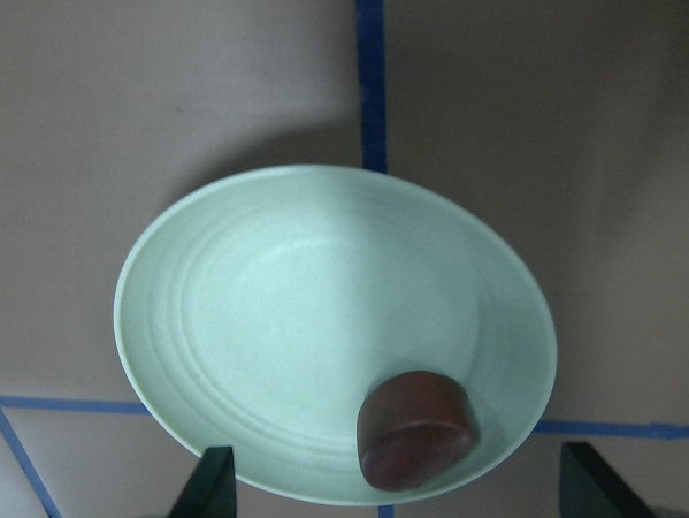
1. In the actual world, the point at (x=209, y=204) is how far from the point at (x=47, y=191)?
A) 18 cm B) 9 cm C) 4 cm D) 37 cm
B) 9 cm
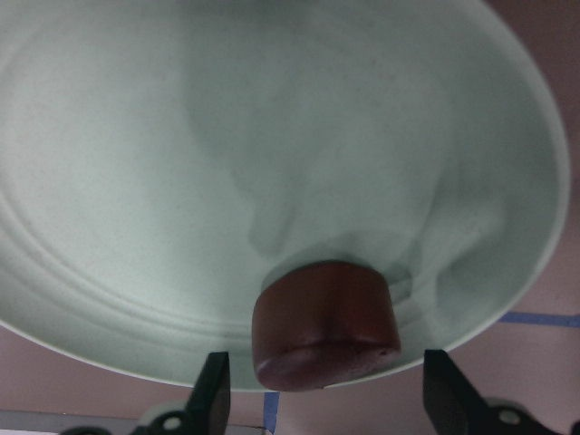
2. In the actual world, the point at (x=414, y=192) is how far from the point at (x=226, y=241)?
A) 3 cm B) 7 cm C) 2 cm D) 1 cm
B) 7 cm
